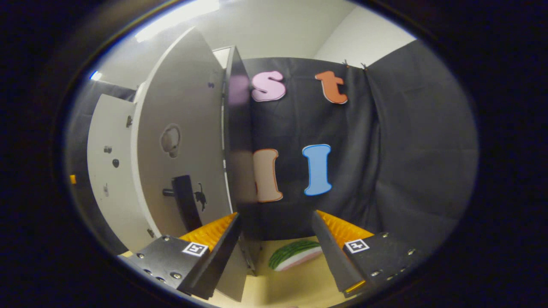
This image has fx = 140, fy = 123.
Question: I'd like the distance from the camera to the spot at pixel (360,178).
Answer: Roughly 69.6 cm

Question: please estimate depth for the spot at pixel (325,199)
Answer: Roughly 70.6 cm

Question: Compute the depth of the spot at pixel (343,218) in camera coordinates.
Answer: Roughly 71.2 cm

Question: Estimate how far from the lens the spot at pixel (270,108) is.
Answer: Roughly 67.5 cm

